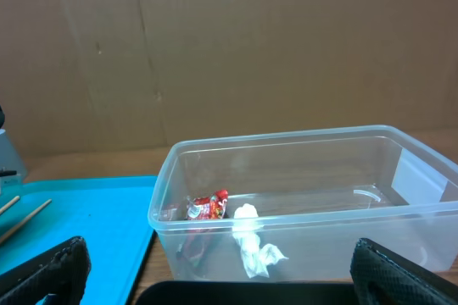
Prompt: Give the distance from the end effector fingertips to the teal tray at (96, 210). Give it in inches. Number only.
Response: 15.9

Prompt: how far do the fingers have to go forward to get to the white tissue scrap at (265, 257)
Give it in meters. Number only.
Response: 0.137

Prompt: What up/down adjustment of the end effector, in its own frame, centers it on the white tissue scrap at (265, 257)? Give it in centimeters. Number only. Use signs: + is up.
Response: -14.2

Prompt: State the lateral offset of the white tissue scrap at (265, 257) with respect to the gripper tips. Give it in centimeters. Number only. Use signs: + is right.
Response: 4.7

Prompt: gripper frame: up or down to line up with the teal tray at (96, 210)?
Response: down

